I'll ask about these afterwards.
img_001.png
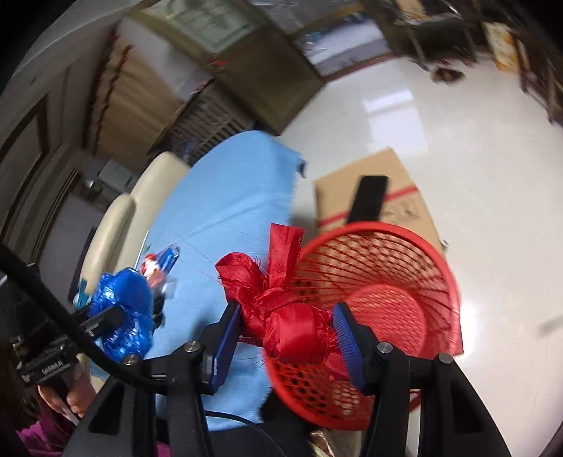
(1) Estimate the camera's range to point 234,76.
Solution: The depth is 55.8 inches.
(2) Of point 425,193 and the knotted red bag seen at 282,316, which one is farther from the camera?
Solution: I think point 425,193.
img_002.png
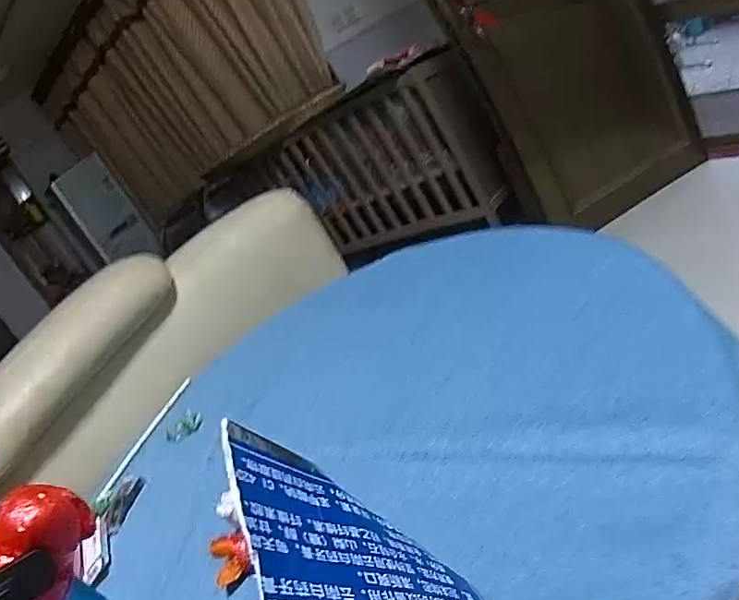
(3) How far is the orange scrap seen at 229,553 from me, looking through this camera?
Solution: Depth: 17.0 inches.
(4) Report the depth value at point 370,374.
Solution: About 22.9 inches.
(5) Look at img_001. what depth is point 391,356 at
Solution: Close to 2.6 inches.
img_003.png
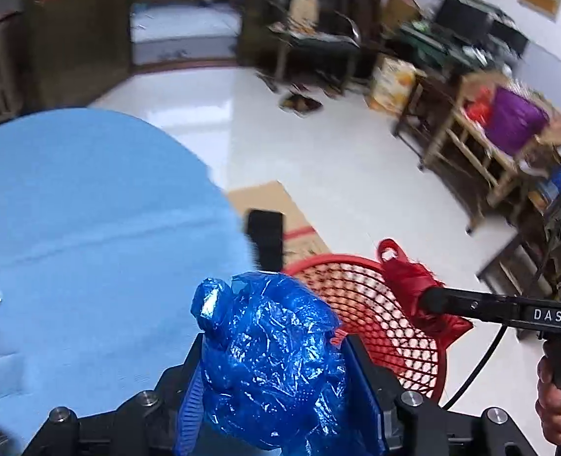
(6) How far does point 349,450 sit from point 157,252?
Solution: Roughly 9.8 inches.
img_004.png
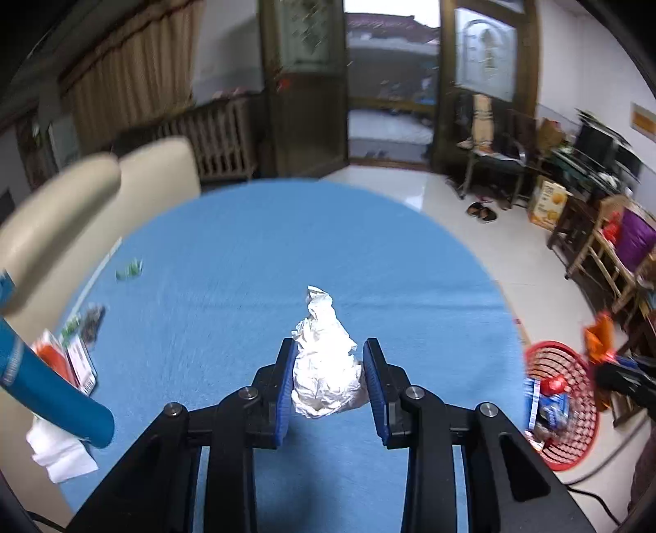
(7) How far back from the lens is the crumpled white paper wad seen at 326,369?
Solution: It's about 4.2 inches away.
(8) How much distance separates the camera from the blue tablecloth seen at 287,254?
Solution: Approximately 17.3 inches.
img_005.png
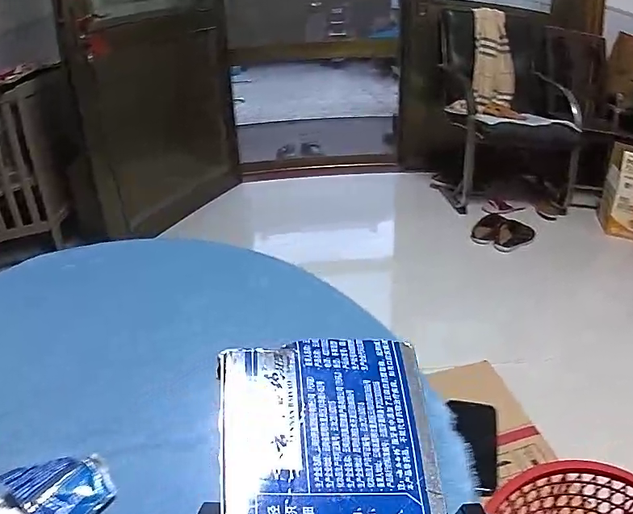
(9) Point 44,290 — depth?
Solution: Its depth is about 25.4 inches.
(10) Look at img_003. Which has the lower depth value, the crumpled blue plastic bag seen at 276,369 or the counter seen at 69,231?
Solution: The crumpled blue plastic bag is nearer.
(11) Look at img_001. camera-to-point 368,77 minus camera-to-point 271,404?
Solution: Roughly 47.7 inches farther from the camera.
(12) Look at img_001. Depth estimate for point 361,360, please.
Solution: That's 2.7 inches.
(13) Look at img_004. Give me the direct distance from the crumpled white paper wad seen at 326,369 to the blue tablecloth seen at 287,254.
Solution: approx 13.8 inches
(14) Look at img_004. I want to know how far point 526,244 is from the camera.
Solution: I'd estimate 57.8 inches.
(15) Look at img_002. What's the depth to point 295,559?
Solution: Its depth is about 3.6 inches.
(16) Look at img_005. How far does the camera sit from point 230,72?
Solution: It's 97.2 inches away.
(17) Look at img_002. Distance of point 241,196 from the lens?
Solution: Approximately 121.5 inches.
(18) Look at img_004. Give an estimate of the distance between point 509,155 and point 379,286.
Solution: Around 103.4 inches, point to point.
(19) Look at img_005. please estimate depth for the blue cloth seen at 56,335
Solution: Depth: 21.5 inches.
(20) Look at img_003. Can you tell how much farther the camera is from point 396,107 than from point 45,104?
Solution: It's 30.9 inches deeper.
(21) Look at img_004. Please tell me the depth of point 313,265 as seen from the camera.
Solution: Approximately 16.3 inches.
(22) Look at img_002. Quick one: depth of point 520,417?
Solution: About 15.7 inches.
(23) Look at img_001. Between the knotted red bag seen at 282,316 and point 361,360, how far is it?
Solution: Around 1.9 inches.
